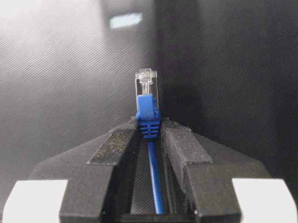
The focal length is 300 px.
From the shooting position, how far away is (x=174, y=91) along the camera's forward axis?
0.577 feet

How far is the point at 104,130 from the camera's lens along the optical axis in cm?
18.0

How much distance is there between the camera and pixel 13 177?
18.4 cm

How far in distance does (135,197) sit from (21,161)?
2.90 inches

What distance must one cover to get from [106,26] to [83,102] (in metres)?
0.049

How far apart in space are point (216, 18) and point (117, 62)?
0.064 metres

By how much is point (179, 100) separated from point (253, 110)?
0.138 ft

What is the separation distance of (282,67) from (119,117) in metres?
0.097

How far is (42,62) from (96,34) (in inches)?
1.51

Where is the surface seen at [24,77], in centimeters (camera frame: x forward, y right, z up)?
(19.0, -7.7, 2.4)

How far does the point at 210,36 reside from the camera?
0.175 metres

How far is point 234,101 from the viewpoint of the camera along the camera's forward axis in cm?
17.1

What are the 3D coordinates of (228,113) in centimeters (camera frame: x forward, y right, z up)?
(17.1, 4.6, 0.2)

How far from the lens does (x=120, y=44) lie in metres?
0.183

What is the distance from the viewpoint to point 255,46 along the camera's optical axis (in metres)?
0.172

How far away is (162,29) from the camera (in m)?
0.180

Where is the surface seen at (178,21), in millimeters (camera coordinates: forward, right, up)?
(179, 19, 56)

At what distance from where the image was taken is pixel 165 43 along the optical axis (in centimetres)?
17.9
